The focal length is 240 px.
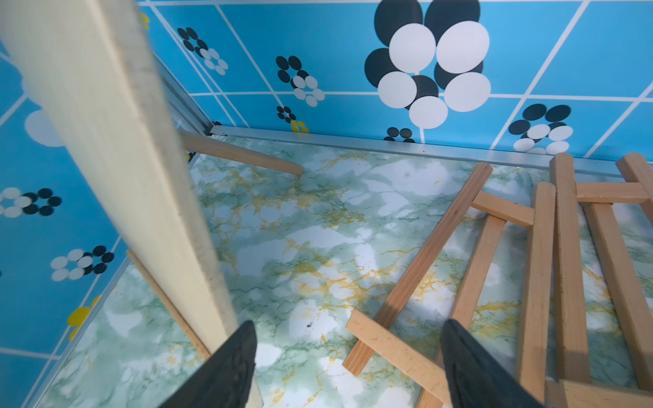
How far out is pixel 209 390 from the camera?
7.1 centimetres

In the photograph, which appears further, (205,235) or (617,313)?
(617,313)

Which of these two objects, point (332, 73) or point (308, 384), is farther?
point (332, 73)

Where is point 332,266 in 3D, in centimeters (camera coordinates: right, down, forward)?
(1.0, 7.6, 30.9)

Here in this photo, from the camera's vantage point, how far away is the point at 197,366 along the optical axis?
0.968 ft

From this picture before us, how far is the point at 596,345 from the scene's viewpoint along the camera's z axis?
21.1 cm

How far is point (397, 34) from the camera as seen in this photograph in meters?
0.276

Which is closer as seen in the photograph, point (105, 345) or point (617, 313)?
point (617, 313)

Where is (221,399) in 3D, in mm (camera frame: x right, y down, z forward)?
(-33, 59, 79)

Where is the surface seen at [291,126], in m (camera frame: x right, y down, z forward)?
(-0.066, -0.146, 0.473)

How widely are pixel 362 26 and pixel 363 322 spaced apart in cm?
31.8

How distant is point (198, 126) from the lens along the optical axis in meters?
0.540

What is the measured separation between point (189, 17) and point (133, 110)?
1.325 ft

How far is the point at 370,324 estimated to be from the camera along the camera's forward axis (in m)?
0.227

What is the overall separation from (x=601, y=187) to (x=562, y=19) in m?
0.175

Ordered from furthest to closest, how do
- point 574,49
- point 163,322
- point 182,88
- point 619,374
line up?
1. point 182,88
2. point 163,322
3. point 574,49
4. point 619,374

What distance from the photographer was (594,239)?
0.807 feet

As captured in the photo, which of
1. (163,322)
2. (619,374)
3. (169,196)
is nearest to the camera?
(169,196)

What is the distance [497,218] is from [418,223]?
0.092 metres

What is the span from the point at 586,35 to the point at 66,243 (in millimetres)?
726

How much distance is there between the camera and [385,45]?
0.955ft

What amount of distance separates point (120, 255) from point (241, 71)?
1.225 feet

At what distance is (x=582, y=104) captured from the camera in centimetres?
26.1
